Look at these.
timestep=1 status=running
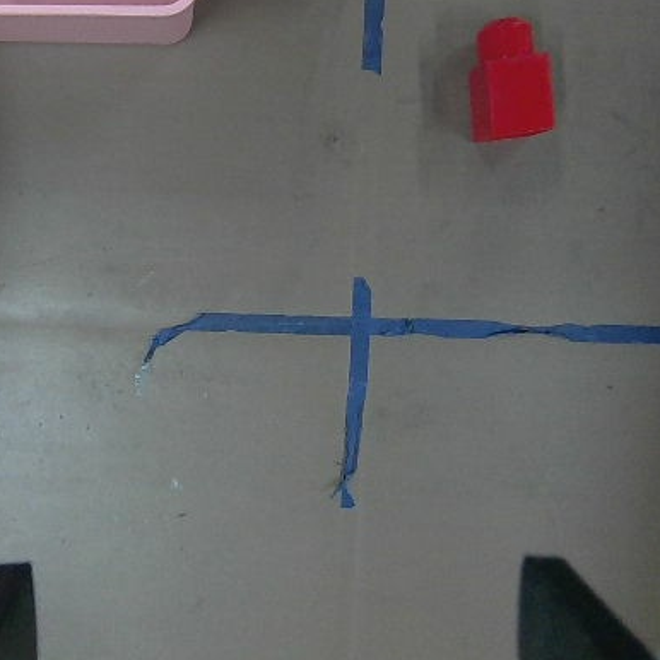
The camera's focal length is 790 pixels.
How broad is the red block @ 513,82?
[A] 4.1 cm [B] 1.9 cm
[A] 4.1 cm

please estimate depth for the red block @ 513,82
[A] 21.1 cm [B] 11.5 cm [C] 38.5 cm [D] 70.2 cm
[C] 38.5 cm

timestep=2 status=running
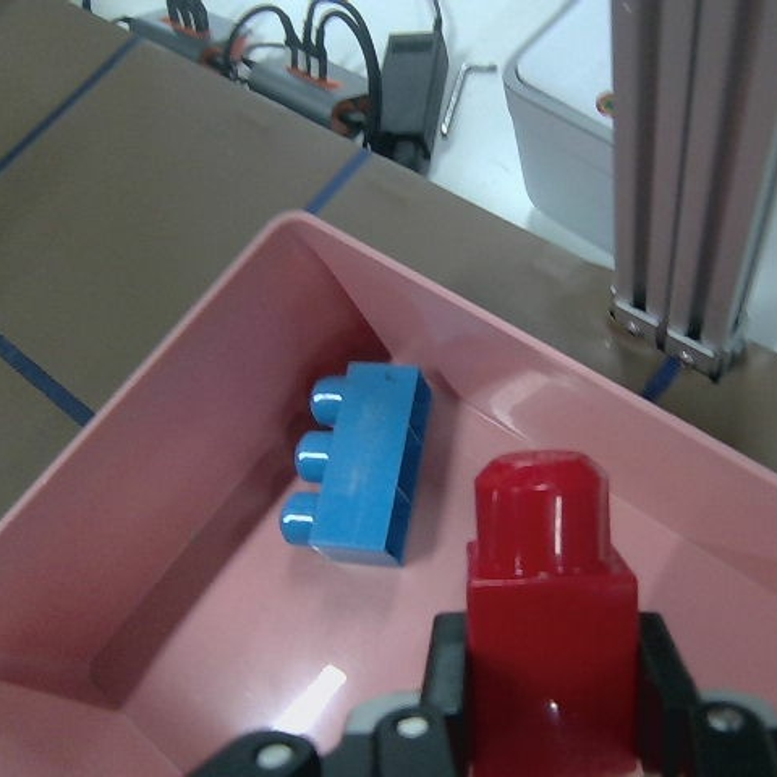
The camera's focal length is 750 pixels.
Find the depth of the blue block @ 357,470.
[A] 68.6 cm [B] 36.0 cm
[B] 36.0 cm

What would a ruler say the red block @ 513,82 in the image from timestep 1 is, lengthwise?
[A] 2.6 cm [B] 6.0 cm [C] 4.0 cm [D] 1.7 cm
[B] 6.0 cm

